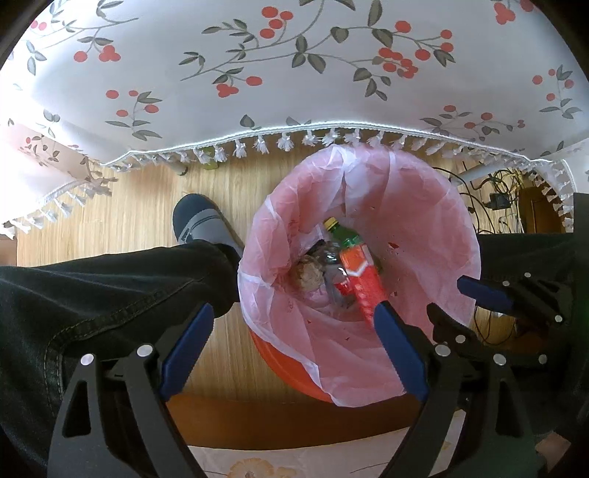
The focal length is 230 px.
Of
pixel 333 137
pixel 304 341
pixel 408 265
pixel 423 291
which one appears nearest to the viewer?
pixel 333 137

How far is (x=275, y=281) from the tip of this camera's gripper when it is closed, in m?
0.15

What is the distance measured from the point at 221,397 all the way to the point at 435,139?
0.66m

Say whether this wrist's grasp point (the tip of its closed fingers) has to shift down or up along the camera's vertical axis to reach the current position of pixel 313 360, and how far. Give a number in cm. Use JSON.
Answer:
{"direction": "down", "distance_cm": 10.0}

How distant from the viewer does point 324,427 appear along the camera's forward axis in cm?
30.5

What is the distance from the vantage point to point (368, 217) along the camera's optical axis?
1.300 feet

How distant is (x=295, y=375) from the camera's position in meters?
0.22

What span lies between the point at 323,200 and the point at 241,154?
111 millimetres

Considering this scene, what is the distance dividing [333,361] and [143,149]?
334 mm

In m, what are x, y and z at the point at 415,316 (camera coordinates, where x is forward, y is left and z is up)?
(0.303, -0.192, -0.112)

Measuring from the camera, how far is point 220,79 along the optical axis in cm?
10.6

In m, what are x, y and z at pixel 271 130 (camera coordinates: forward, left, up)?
(0.174, 0.016, 0.096)

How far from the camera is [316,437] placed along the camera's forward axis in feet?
0.91

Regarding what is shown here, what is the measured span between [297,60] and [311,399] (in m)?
0.62

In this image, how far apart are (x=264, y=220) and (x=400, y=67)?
0.17 metres

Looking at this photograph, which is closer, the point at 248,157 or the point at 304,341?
the point at 304,341

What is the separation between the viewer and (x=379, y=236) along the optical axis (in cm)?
41.7

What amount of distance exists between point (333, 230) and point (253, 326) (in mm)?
300

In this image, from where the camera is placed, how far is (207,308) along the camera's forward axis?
0.343 ft

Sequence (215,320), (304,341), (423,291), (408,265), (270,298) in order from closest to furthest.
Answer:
(270,298) → (304,341) → (423,291) → (408,265) → (215,320)

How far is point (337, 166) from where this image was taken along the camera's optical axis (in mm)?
221

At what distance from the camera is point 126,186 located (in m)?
0.48

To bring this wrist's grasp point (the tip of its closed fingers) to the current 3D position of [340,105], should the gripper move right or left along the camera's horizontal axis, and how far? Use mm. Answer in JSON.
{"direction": "right", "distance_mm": 36}

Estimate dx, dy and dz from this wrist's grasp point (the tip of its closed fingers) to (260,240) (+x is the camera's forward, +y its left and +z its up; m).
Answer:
(0.083, 0.029, 0.039)

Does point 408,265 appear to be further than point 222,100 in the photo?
Yes

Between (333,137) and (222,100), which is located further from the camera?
(333,137)

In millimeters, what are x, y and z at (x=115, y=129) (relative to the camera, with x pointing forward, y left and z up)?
(131, 151, 99)
